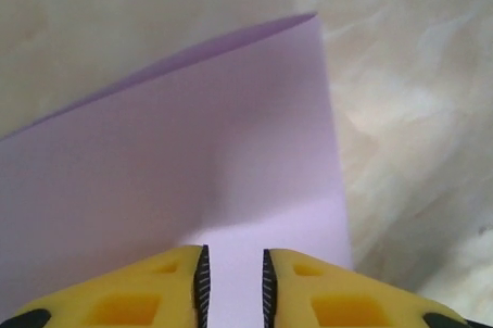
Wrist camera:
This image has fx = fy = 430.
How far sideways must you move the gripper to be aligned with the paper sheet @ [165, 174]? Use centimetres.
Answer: Left 1.5 centimetres
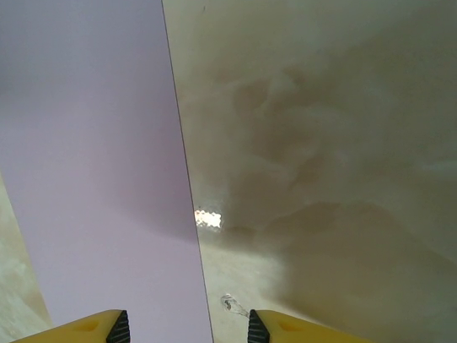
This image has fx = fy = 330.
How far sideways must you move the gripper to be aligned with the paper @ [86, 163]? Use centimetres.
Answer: Left 3.8 centimetres
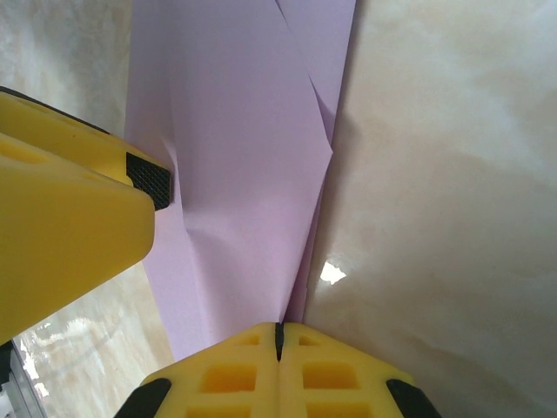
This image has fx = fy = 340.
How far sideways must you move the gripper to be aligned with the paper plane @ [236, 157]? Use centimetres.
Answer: Left 1.3 centimetres
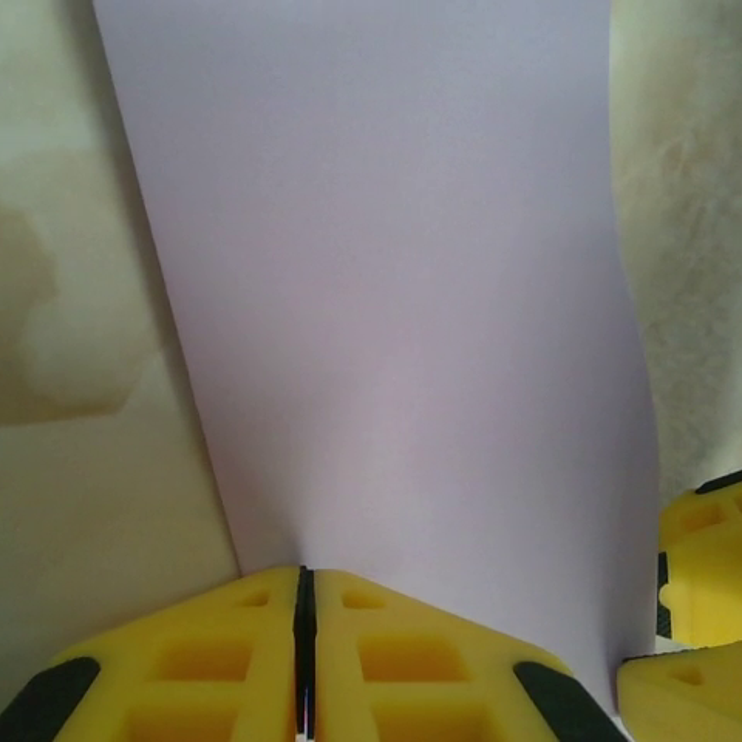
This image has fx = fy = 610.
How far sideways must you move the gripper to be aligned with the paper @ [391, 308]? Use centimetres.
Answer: Right 1.3 centimetres
